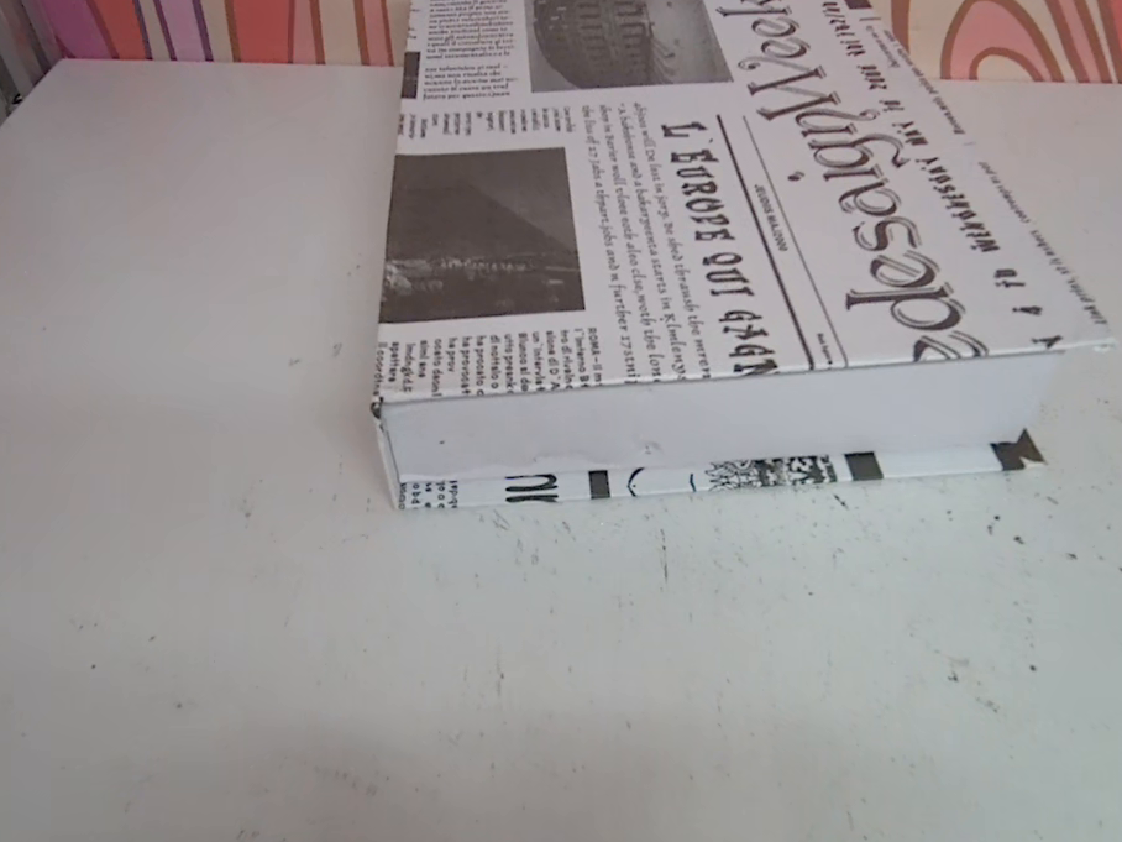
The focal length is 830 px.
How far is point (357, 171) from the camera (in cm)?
32.3
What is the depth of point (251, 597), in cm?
20.5
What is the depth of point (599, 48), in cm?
29.8
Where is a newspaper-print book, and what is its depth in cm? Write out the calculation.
Pixel: (717, 259)
Opposite edges: (387, 236), (1016, 200)
Apparent size = √((1016 - 387)² + (236 - 200)²) = 630 px
Actual size ≈ 17.8 cm
Distance from the camera = focal length × actual size / apparent size = 830 × 17.8 / 630 = 23.5 cm
